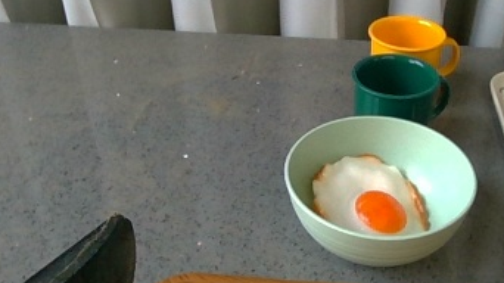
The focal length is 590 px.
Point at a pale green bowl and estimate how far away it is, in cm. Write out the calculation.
Location: (439, 170)
Edge pixels: (289, 191), (475, 191)
Apparent size = 475 - 289 = 186 px
Real size ≈ 12.3 cm
Depth = focal length · real size / apparent size = 590 · 12.3 / 186 = 39.0 cm
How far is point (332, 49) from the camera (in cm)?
68.2
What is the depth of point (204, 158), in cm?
50.2
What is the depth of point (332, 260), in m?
0.40
